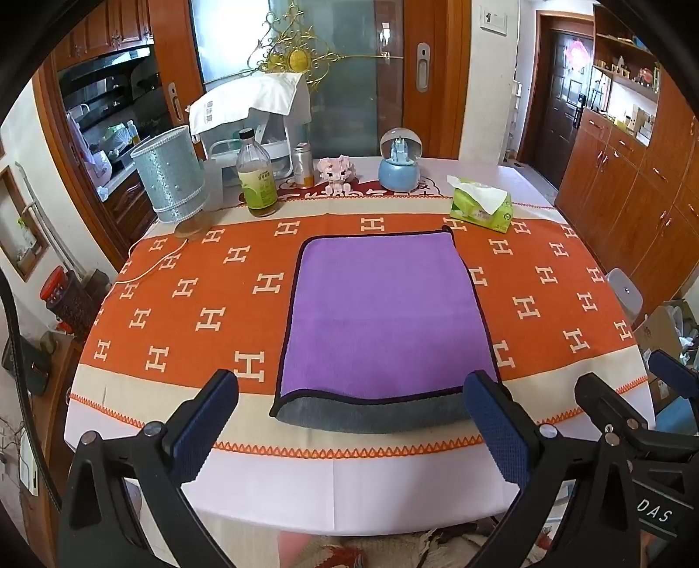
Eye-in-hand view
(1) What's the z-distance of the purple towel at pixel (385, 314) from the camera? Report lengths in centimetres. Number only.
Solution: 38.3
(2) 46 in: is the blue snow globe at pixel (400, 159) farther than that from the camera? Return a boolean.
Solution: false
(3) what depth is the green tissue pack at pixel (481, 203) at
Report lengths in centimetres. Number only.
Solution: 45.4
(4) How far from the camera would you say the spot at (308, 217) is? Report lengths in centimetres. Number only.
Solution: 55.0
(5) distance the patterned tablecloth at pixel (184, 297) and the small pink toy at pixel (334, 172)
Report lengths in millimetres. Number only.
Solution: 420
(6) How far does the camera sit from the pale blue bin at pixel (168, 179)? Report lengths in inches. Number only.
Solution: 15.8
